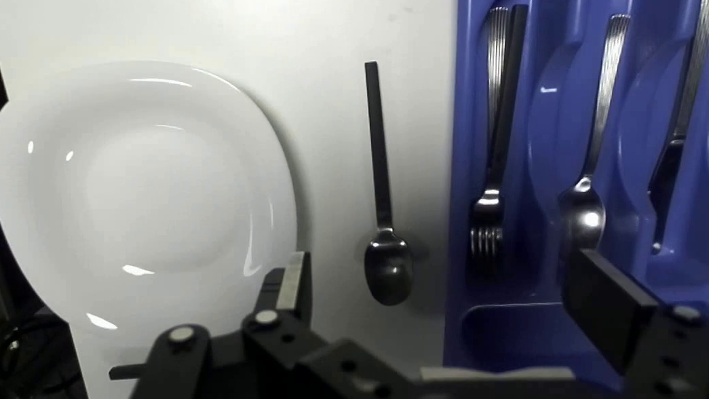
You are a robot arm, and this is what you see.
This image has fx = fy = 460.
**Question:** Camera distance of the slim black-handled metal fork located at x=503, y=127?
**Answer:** 33.8cm

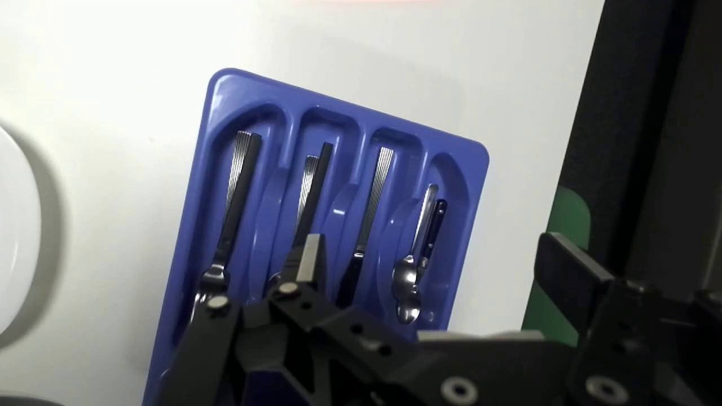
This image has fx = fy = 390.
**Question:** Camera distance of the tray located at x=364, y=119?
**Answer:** 35.8cm

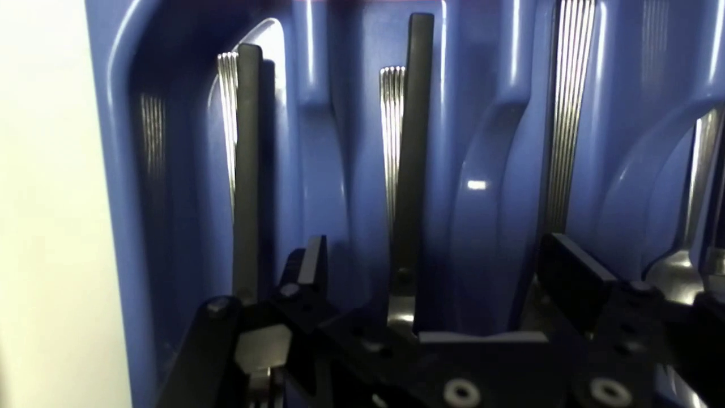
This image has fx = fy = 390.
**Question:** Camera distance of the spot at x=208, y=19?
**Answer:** 14.5cm

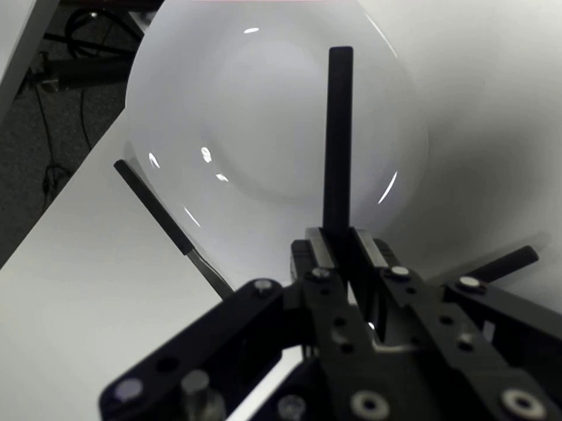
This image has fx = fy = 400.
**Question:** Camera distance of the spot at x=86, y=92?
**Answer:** 133.2cm

